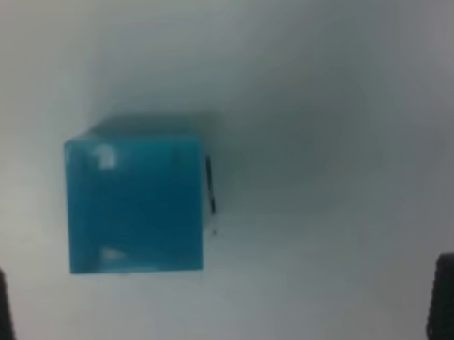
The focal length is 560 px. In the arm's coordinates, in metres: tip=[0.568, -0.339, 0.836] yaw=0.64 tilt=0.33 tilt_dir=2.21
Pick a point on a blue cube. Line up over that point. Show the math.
Blue cube: at (135, 206)
Where the gripper would land: (208, 245)
Error right in the picture ≈ -0.020 m
Error up in the picture ≈ 0.011 m
Picture right, in the arm's axes = (cos(yaw), sin(yaw)) = (cos(0.64), sin(0.64)) = (0.802, 0.597)
Picture up, in the arm's axes = (-sin(yaw), cos(yaw)) = (-0.597, 0.802)
Move = error right × picture right + error up × picture up = -0.020 × (0.802, 0.597) + 0.011 × (-0.597, 0.802) = (-0.023, -0.003) m
Target = tip + move = (0.568, -0.339) + (-0.023, -0.003) = (0.545, -0.342) m
Length of the move = √((-0.023)² + (-0.003)²) = 0.023 m
Lined up before moving (within 0.02 m)? 0.023 ≥ 0.02, so no
